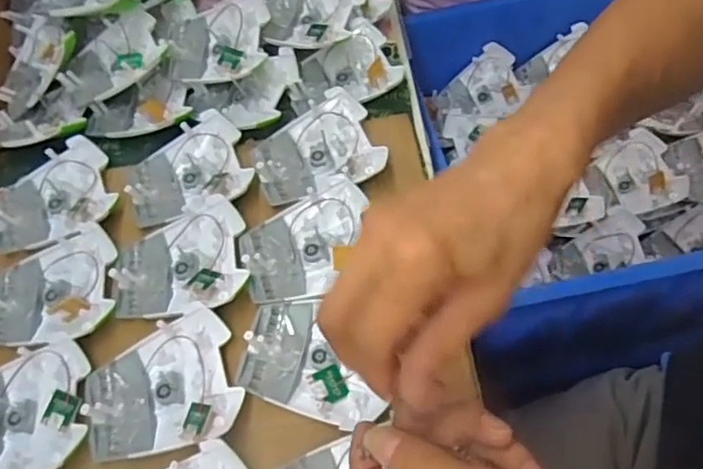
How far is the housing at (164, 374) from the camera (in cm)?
43.2
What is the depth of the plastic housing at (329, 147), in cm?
52.9
